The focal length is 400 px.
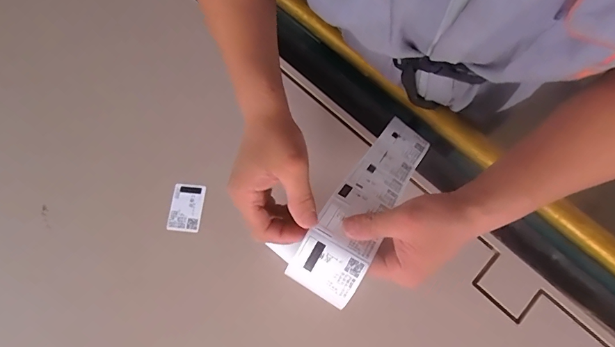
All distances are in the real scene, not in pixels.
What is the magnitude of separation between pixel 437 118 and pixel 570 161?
255 millimetres

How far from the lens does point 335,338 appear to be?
80.3 centimetres

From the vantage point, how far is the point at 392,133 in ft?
1.73

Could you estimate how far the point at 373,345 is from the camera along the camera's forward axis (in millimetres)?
789

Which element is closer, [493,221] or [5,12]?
[493,221]

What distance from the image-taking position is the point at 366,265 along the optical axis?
347mm

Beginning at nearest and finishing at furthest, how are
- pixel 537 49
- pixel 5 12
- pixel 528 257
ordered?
1. pixel 537 49
2. pixel 528 257
3. pixel 5 12

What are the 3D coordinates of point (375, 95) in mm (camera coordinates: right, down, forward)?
(111, -127, 652)

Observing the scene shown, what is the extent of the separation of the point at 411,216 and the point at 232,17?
0.25 meters

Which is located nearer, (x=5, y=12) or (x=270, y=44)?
(x=270, y=44)

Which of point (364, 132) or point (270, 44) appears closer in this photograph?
point (270, 44)

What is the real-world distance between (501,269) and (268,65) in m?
0.36

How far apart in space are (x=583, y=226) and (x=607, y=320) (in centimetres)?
11.6

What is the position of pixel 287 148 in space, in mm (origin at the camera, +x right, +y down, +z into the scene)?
(-17, -21, 343)

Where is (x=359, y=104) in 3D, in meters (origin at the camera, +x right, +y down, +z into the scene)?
(0.085, -0.114, 0.654)

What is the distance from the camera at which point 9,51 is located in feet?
4.10

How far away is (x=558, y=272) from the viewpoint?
501 millimetres

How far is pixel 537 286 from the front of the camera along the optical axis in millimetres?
471

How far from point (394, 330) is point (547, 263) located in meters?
0.37

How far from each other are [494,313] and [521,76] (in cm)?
56.7

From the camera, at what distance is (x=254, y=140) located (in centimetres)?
34.8

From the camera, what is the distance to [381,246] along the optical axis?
365 millimetres

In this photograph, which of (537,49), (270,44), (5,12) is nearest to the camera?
(537,49)
